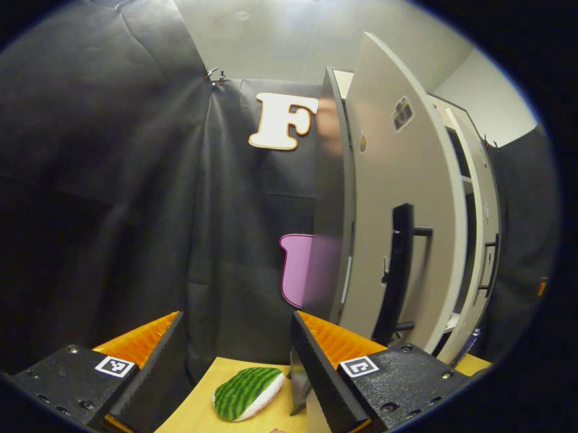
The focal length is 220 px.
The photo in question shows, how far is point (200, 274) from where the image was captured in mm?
605

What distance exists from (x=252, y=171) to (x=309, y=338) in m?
0.68

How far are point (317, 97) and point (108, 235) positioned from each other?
0.92m

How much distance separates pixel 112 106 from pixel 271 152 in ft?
1.78

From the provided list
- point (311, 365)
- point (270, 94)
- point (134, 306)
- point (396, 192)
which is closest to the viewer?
point (311, 365)

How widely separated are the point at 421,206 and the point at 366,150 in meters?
0.19

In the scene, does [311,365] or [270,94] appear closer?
[311,365]

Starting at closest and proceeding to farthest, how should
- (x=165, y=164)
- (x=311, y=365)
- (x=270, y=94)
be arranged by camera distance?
(x=311, y=365), (x=165, y=164), (x=270, y=94)

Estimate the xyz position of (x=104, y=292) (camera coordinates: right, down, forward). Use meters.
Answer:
(-0.335, 0.168, 0.264)

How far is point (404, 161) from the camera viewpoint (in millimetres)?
225

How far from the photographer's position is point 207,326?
0.60 meters

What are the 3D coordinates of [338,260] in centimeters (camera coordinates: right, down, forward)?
(9.2, 8.8, 37.2)

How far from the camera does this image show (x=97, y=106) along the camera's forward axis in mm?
200

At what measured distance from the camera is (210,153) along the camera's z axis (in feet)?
2.27

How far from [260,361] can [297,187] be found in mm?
766

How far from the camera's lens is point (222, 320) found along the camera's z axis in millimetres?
659

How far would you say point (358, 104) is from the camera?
13.80 inches

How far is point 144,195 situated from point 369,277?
48.3cm

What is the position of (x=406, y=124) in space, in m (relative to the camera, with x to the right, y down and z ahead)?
(0.148, -0.119, 0.205)

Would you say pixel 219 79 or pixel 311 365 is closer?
pixel 311 365

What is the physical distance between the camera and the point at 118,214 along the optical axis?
0.32 meters

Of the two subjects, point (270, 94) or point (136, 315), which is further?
point (270, 94)

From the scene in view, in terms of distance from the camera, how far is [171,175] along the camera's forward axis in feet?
1.66
